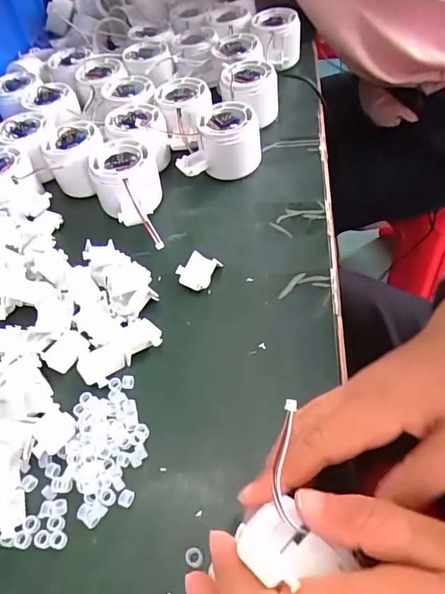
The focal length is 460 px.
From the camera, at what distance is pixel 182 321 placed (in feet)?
1.138

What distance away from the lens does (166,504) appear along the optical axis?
10.50 inches

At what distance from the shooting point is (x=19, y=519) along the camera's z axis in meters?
0.269

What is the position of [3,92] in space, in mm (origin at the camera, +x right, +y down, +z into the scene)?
(-242, -225, 506)

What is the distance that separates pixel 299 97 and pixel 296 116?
0.95 inches

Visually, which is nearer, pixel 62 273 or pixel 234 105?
pixel 62 273

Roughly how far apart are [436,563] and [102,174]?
0.350 meters

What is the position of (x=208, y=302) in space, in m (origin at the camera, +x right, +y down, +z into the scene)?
(-0.011, 0.004, 0.357)

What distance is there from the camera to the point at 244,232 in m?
0.397

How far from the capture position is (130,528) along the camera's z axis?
10.23 inches

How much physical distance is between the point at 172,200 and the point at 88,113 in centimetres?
15.2

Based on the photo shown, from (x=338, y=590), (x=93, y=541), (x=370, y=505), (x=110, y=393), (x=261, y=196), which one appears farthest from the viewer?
(x=261, y=196)

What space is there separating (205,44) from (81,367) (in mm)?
404

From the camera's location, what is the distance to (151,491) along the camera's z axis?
27.2 centimetres

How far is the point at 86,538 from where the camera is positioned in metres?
0.261

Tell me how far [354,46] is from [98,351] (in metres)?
0.830

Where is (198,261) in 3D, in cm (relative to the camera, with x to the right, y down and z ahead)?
(-2.0, -2.8, 36.7)

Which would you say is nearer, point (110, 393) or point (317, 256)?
point (110, 393)

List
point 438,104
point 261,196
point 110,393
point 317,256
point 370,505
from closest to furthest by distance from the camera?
point 370,505 → point 110,393 → point 317,256 → point 261,196 → point 438,104

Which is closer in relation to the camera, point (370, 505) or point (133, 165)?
point (370, 505)

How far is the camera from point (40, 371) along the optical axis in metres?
0.316

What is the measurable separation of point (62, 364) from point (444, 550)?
255mm

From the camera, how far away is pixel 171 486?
0.898 ft
